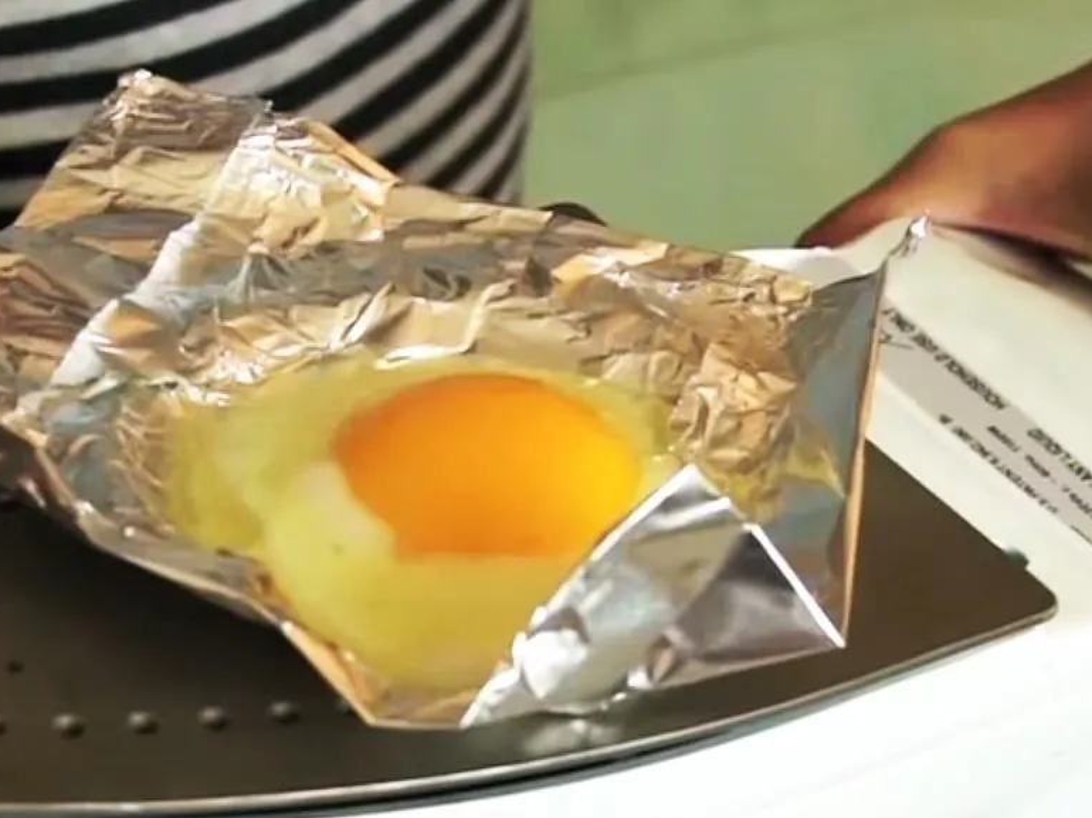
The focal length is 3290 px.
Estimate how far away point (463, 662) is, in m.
0.454
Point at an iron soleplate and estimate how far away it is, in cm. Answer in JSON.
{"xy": [166, 676], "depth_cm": 46.3}
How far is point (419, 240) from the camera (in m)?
0.530
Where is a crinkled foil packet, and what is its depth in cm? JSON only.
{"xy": [403, 279], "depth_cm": 52.1}
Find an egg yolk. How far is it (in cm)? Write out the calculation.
Location: (489, 468)
Edges: (333, 452), (638, 481)
Apparent span = √((638 - 333)² + (481 - 452)²) = 306 px
True span ≈ 4.4 cm
Depth = focal length · true span / apparent span = 3290 · 4.4 / 306 = 47.3 cm
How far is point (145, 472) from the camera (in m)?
0.483
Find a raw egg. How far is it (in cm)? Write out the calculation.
Location: (420, 499)
Edges: (180, 516), (675, 467)
Apparent span = √((675 - 180)² + (516 - 467)²) = 497 px
True span ≈ 7.1 cm
Depth = focal length · true span / apparent span = 3290 · 7.1 / 497 = 47.0 cm
